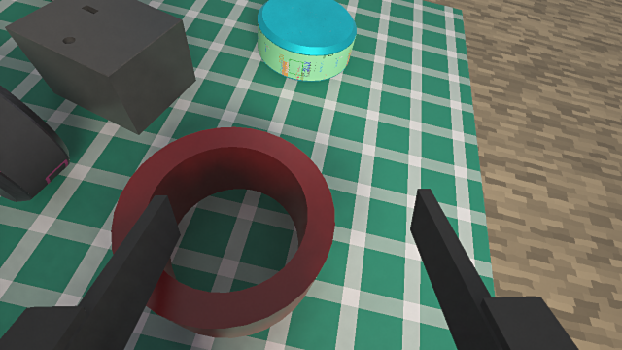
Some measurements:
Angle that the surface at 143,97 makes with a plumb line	0 degrees
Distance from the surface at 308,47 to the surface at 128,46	12 cm
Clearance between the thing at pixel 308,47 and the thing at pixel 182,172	10 cm
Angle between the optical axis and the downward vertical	32 degrees
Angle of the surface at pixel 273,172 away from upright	0 degrees
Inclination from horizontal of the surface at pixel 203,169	90 degrees
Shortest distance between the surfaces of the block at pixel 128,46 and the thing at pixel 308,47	6 cm
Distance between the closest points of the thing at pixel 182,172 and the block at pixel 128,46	6 cm
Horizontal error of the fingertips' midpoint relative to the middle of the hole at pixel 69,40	17 cm
